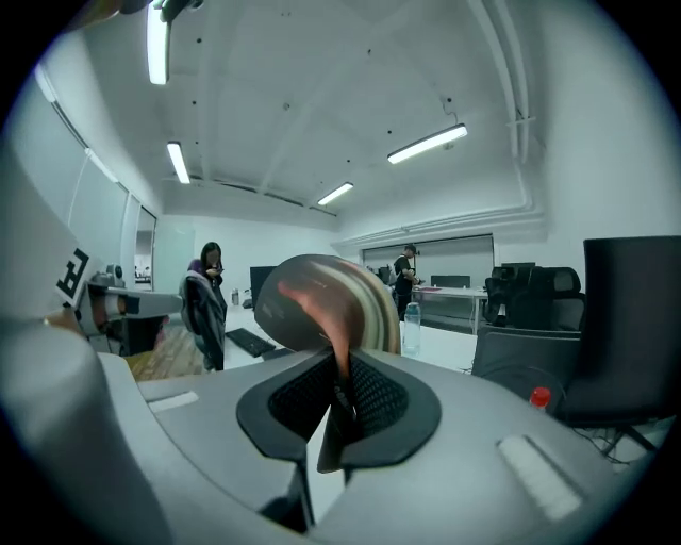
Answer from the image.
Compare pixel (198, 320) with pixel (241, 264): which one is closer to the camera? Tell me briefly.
Pixel (198, 320) is the nearer one.
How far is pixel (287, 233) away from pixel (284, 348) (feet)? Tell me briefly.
They're about 13.3 feet apart.
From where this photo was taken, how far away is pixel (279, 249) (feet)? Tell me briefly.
13.6 feet.
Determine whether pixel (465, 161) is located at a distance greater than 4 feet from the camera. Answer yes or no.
yes
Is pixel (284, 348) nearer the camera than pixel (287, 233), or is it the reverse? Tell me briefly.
Looks like pixel (284, 348).
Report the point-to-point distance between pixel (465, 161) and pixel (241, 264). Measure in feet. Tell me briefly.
It's about 17.4 feet.
